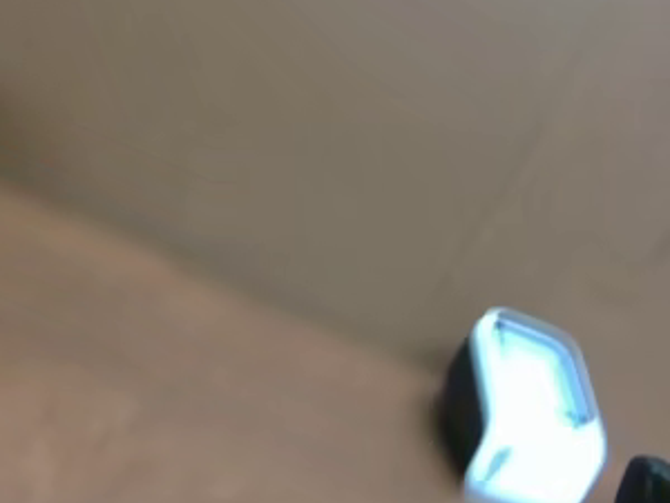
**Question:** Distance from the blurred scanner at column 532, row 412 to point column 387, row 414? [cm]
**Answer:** 10.6

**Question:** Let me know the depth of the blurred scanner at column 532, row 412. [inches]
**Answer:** 20.8

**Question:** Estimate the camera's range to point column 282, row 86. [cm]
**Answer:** 58.4

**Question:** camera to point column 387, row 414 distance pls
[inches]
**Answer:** 22.5

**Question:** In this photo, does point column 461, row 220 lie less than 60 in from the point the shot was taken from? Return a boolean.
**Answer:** true

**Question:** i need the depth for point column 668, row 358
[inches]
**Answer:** 26.8

